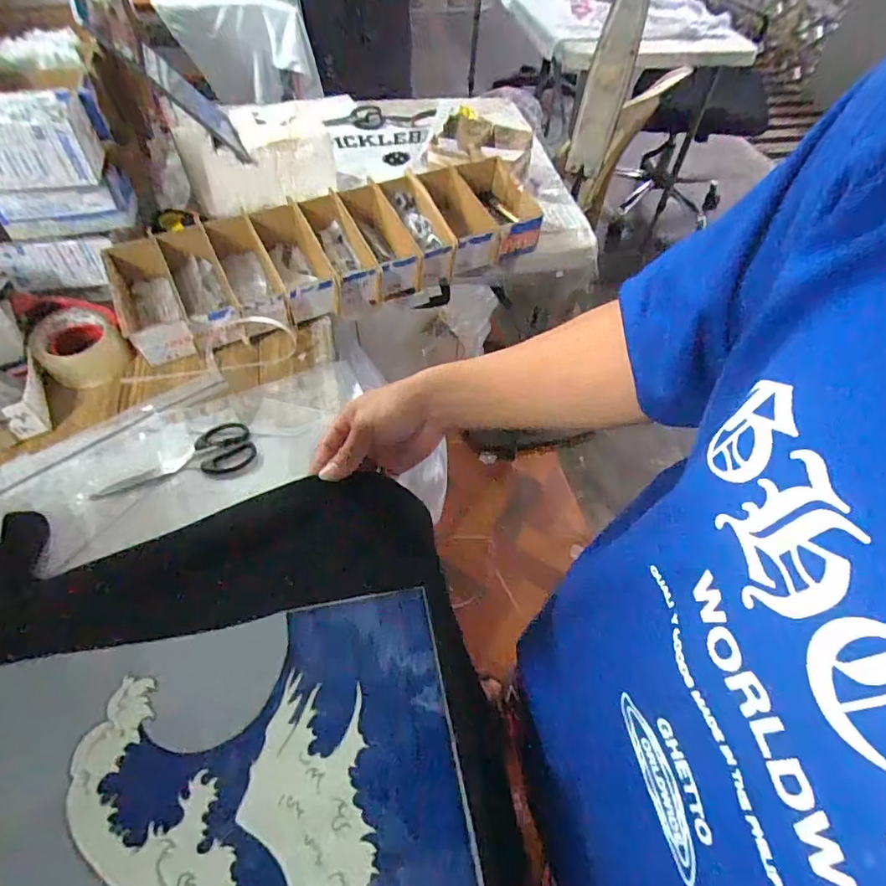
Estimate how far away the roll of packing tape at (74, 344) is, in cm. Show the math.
Edge pixels: (29, 348), (129, 349)
Actual size ≈ 13.3 cm
Size in pixels = √((129 - 29)² + (349 - 348)²) = 100 px
Focal length ≈ 530 px
Distance = focal length × actual size / size in pixels = 530 × 13.3 / 100 = 70.5 cm
